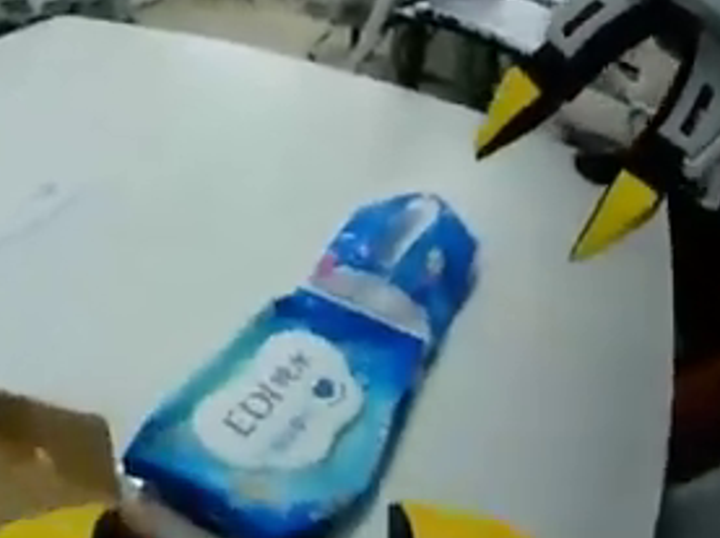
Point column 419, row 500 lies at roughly 310 millimetres from the camera.
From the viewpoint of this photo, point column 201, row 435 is 276 millimetres away.
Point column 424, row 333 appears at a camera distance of 377 millimetres.
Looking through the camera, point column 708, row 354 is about 734 millimetres away.
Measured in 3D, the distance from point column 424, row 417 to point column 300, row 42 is 3238 millimetres.
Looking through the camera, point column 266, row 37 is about 3242 millimetres away.
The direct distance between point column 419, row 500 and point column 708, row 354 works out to 670 millimetres.
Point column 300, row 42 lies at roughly 3202 millimetres from the camera.
